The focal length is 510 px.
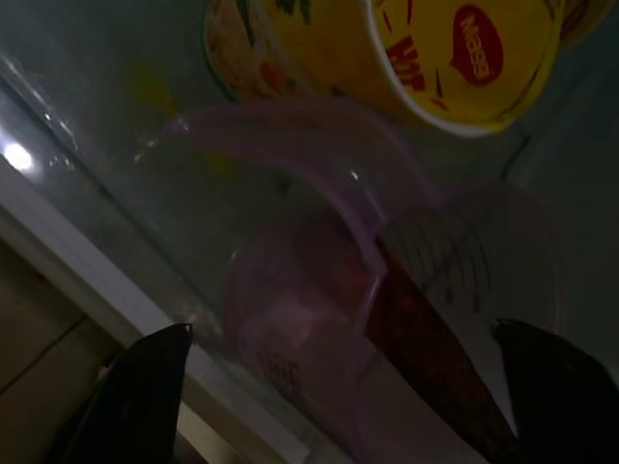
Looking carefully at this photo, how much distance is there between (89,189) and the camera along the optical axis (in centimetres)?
18.6

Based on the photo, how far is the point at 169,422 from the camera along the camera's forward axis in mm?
95

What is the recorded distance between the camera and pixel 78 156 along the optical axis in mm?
185

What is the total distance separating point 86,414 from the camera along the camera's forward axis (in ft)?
0.275

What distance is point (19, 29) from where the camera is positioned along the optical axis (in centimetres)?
17.4

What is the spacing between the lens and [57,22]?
18.5 centimetres

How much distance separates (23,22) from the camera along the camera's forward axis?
176 mm

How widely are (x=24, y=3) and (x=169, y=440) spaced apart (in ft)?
0.541

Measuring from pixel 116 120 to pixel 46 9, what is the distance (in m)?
0.045

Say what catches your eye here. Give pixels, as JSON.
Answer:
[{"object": "clear pinkish plastic cup", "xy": [399, 355]}]

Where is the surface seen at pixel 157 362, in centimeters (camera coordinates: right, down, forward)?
(-2.8, 2.4, 9.2)

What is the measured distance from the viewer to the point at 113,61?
7.81 inches

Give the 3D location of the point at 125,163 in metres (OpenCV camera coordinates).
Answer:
(-0.073, -0.027, 0.196)

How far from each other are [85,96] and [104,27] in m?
0.030

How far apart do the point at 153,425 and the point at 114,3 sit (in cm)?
17.5
